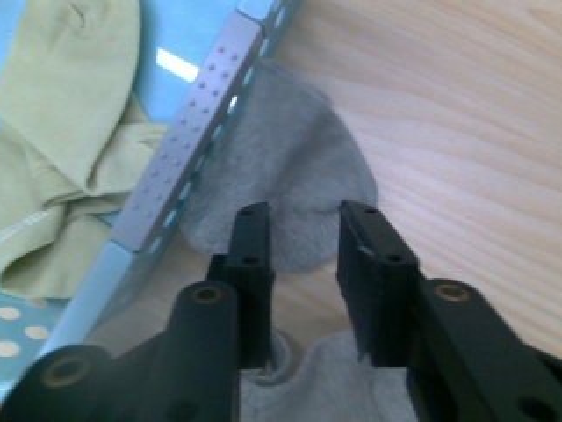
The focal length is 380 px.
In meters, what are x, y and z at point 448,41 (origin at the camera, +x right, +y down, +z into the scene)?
(0.082, -0.083, 0.188)

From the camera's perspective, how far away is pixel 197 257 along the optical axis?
0.646 ft

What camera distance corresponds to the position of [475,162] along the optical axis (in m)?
0.19

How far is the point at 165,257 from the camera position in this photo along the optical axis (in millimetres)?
200

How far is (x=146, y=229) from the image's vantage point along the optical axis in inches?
4.54

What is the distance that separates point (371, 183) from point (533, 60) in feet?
0.32

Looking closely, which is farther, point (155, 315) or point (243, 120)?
point (155, 315)

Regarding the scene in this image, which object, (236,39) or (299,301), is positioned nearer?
(236,39)

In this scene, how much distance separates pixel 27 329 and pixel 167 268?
6.8 centimetres

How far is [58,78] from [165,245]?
10.4 centimetres

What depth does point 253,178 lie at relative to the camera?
0.17m

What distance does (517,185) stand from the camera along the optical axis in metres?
0.19

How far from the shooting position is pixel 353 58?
19.2 cm

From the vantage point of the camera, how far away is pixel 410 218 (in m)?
0.19

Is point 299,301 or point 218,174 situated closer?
point 218,174

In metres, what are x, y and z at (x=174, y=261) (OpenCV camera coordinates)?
(-0.056, 0.026, 0.199)

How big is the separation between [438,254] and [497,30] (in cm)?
11.2
